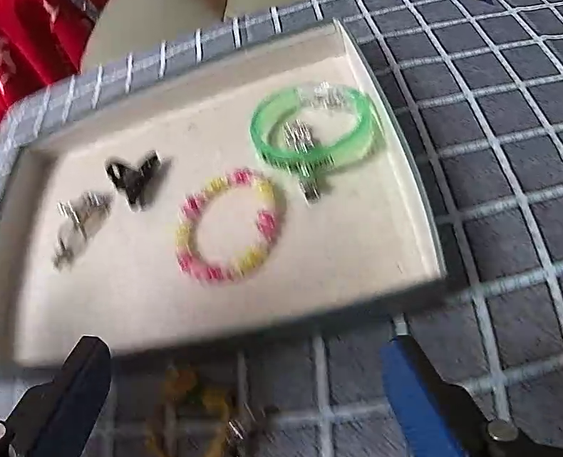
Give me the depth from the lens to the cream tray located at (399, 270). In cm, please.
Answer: 20.9
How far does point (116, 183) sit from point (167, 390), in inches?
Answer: 5.8
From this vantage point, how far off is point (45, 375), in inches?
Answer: 8.6
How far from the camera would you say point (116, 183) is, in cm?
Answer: 28.3
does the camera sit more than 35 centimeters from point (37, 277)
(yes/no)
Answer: no
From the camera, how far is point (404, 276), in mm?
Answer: 207
